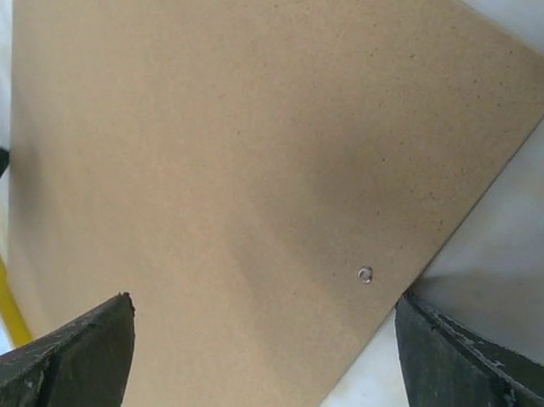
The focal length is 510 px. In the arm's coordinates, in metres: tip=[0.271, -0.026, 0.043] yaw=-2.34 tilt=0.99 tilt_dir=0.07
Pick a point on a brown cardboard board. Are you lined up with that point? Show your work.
Brown cardboard board: at (279, 110)
Going straight down, the gripper lands at: (333, 280)
Offset right in the picture ~ -0.024 m
Offset up in the picture ~ 0.055 m
Picture right, in the arm's axes = (cos(yaw), sin(yaw)) = (cos(-2.34), sin(-2.34)) = (-0.696, -0.718)
Picture up, in the arm's axes = (-sin(yaw), cos(yaw)) = (0.718, -0.696)
Move = offset right * picture right + offset up * picture up = -0.024 * (-0.696, -0.718) + 0.055 * (0.718, -0.696) = (0.056, -0.021) m
New position = tip + move = (0.271, -0.026) + (0.056, -0.021) = (0.327, -0.047) m
Length of the move = sqrt(0.056**2 + (-0.021)**2) = 0.060 m
Lined up (within 0.02 m)? 0.060 >= 0.02, so no
